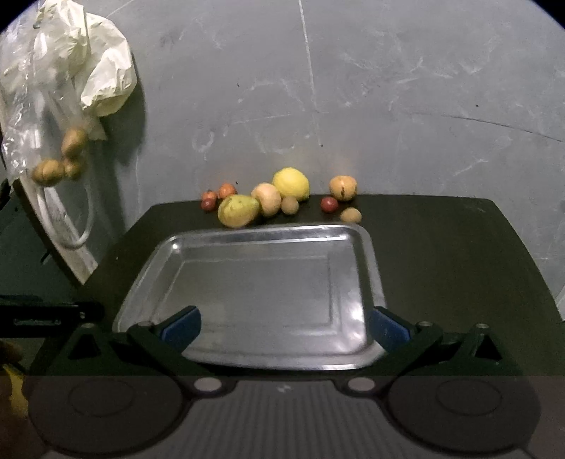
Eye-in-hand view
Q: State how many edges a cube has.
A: 12 edges
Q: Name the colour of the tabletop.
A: Black
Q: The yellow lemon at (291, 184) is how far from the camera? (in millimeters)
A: 405
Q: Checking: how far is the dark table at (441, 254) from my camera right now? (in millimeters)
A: 315
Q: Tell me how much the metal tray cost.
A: Can't tell from the photo
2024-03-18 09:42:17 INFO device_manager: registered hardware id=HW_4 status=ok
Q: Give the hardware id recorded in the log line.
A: HW_4
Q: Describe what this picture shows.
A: A gripper's dark fingers reach over a table with an empty metal tray and a group of small round fruit-like items behind it, against a grey wall with pale marks.
